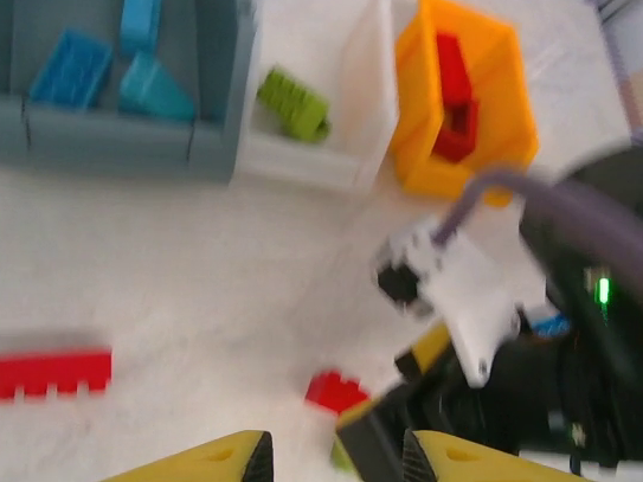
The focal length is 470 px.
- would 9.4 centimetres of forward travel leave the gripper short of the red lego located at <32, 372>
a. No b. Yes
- b
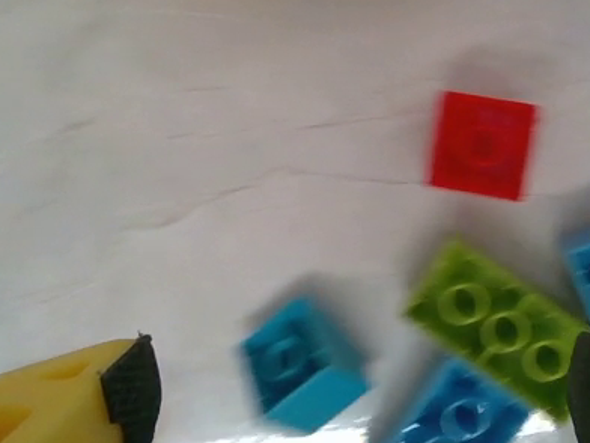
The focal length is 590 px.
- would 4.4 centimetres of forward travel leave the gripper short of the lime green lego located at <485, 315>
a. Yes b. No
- a
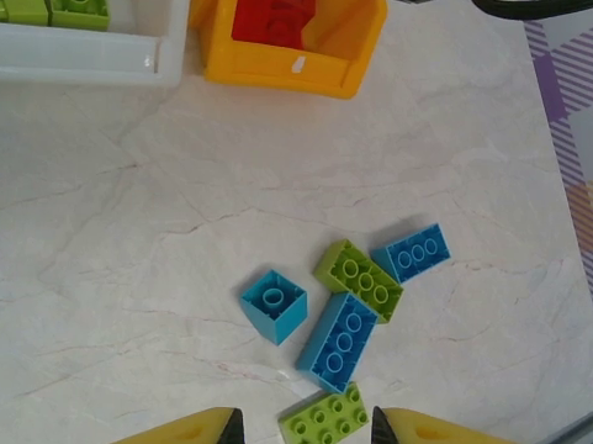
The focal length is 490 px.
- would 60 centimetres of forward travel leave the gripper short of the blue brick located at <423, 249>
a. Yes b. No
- b
